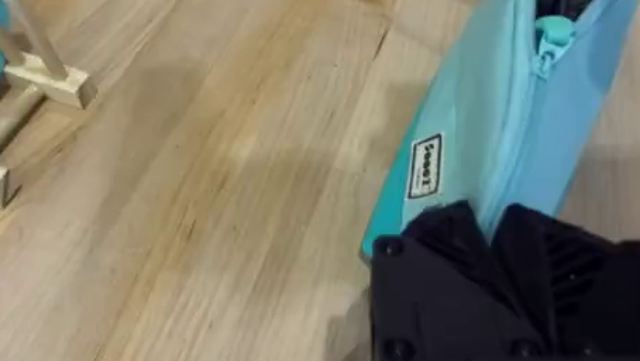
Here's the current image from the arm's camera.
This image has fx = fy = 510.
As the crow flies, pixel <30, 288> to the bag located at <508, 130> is 22 centimeters.
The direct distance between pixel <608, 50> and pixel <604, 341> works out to 15 centimeters.
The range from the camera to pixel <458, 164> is 22 centimeters.
